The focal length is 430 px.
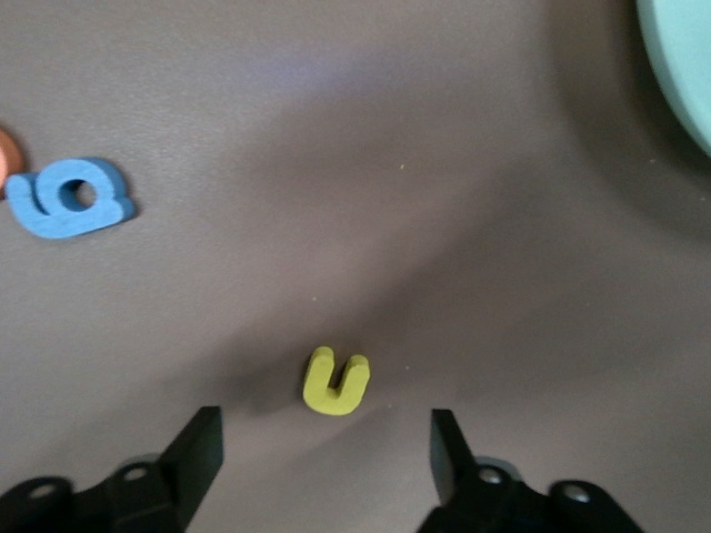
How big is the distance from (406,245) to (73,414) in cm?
14.5

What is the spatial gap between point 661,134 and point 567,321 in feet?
0.255

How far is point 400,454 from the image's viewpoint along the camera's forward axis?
18.5cm

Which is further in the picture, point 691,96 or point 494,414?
point 494,414

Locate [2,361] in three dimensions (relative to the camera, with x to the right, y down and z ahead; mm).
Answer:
(-132, 35, 158)

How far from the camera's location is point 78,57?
0.444 ft

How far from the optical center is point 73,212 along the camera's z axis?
139mm

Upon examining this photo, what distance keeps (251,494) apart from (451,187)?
15.2 centimetres

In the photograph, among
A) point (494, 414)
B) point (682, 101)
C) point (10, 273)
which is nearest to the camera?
point (682, 101)

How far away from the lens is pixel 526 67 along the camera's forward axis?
0.147 meters

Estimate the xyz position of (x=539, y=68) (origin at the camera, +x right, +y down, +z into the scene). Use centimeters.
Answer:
(6.3, -6.9, 14.8)

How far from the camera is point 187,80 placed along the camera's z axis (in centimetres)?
14.0

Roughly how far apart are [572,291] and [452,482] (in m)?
0.095

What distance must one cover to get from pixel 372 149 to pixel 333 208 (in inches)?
0.98

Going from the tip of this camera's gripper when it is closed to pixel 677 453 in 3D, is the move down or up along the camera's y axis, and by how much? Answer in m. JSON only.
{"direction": "down", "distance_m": 0.027}

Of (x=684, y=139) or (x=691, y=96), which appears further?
(x=684, y=139)

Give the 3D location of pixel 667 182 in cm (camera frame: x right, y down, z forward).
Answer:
(11.7, -3.3, 16.2)

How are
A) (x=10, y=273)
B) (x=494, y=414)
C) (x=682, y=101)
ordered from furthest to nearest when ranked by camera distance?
(x=494, y=414) > (x=10, y=273) > (x=682, y=101)

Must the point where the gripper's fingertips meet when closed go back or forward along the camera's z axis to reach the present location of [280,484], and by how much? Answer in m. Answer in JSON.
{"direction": "forward", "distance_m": 0.020}

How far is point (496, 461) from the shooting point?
190 mm

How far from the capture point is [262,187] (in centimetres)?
15.1

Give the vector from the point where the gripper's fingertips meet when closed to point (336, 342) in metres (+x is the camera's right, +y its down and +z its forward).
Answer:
(0.002, -0.031, 0.005)

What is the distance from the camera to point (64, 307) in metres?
0.155

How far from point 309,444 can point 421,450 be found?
0.048 metres

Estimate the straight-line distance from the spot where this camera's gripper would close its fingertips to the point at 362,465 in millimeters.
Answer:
35

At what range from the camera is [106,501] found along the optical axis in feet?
0.338
